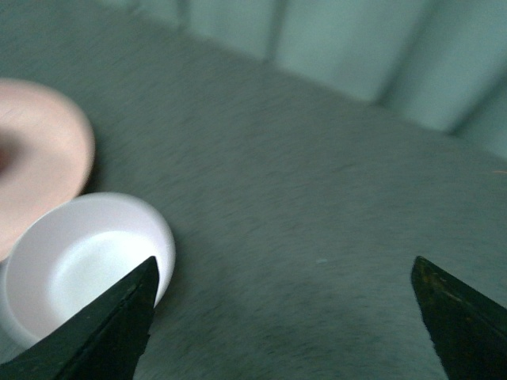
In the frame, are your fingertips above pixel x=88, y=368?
Yes.
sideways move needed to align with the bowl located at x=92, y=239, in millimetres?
Should be 156 millimetres to the left.
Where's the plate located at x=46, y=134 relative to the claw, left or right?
Hmm, left.
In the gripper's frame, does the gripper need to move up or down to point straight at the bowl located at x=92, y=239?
For pointing at the bowl located at x=92, y=239, the required vertical shift in the tool frame is down.
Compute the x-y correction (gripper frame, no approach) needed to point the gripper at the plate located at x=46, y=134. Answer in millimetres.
The gripper should go 239 millimetres to the left and 47 millimetres down.
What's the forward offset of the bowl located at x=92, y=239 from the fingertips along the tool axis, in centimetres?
About 15.1 centimetres along the axis.
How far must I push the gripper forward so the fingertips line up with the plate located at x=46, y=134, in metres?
0.257 metres in the pointing direction.
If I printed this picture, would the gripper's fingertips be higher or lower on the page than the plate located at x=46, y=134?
The gripper's fingertips are lower in the picture.
